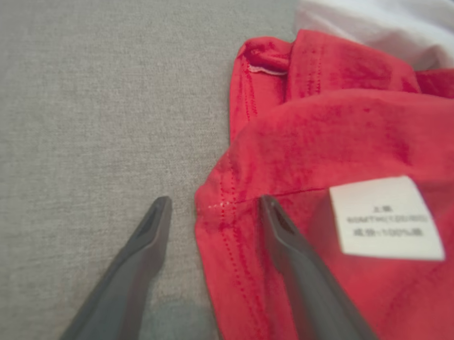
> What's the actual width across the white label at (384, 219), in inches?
around 1.0 inches
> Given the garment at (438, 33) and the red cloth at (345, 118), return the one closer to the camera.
the red cloth
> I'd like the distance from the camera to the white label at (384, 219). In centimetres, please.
around 7.0 centimetres
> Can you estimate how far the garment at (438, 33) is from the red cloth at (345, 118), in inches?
around 4.1 inches
